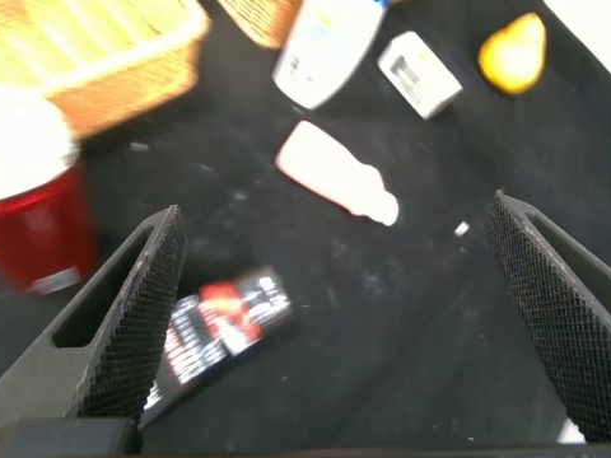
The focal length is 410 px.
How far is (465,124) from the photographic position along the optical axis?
0.492 meters

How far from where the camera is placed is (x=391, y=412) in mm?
327

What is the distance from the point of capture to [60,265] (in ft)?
0.773

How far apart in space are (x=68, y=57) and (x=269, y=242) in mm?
224

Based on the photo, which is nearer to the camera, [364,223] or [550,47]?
[364,223]

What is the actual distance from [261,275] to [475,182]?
29.6 cm

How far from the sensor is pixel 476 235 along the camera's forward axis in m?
0.432

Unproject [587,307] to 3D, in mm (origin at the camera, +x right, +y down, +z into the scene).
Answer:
(55, 15, 80)

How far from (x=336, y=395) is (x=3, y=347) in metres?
0.228

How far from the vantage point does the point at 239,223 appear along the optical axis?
1.121 ft

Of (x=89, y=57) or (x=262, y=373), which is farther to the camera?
(x=89, y=57)

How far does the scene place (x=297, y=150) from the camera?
35.9cm

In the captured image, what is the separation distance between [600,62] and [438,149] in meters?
0.431

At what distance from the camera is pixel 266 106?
39.8 centimetres

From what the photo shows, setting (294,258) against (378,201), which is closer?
(294,258)

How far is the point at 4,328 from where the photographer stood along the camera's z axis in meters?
0.256

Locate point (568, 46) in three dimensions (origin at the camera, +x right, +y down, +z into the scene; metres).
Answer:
(0.418, -0.291, 0.650)

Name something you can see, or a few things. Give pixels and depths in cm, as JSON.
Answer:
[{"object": "tube", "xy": [215, 333], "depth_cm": 26.8}]
